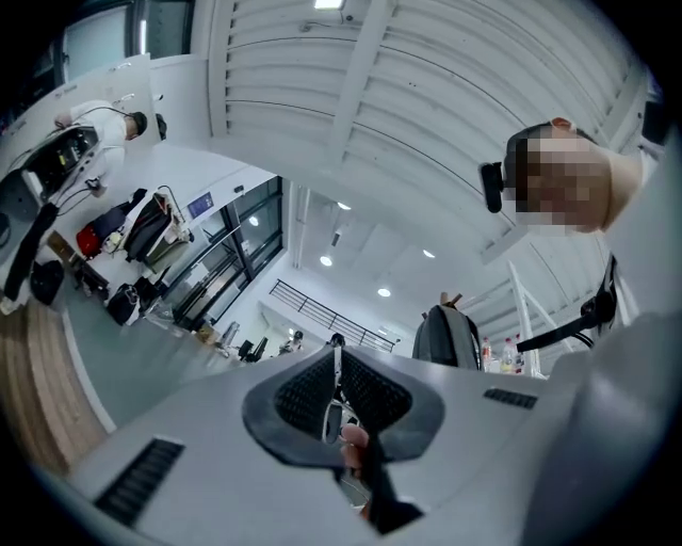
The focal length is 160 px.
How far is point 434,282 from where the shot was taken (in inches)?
199.37

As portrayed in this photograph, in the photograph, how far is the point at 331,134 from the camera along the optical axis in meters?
1.192

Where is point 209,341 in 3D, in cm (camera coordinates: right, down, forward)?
(-460.4, 247.3, 440.3)

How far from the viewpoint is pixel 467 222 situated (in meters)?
1.406

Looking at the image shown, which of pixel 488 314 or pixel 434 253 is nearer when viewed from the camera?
pixel 434 253

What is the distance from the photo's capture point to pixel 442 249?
152.5 centimetres

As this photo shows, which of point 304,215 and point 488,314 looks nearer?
point 488,314

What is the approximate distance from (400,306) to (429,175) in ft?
20.709

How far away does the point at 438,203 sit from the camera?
1.422 metres

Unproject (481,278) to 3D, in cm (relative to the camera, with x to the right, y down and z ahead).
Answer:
(168.5, 9.3, 157.3)

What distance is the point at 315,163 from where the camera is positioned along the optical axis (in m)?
1.562

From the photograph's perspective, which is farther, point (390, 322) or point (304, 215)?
point (390, 322)

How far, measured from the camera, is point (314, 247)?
22.734 feet

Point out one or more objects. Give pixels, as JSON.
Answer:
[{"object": "grey backpack", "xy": [445, 334]}]

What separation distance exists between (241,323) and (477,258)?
7531 millimetres

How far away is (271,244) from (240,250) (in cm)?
192.1

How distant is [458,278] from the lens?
5.612ft

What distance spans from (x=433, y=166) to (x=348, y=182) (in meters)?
0.821
